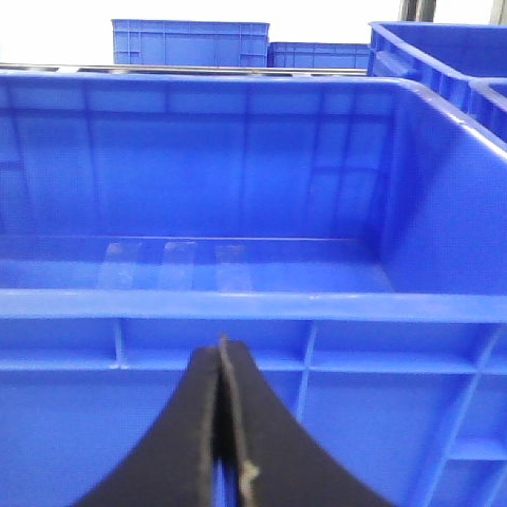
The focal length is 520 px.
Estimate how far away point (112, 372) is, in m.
0.19
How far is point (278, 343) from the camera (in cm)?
17.8
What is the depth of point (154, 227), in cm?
48.8
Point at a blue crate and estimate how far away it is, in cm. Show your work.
Position in the image: (146, 42)
Edges: (115, 41), (267, 45)
Apparent span = sqrt((267 - 115)^2 + (45 - 41)^2) = 152 px
True span ≈ 33.6 cm
Distance from the camera = focal length * true span / apparent span = 520 * 33.6 / 152 = 114.9 cm
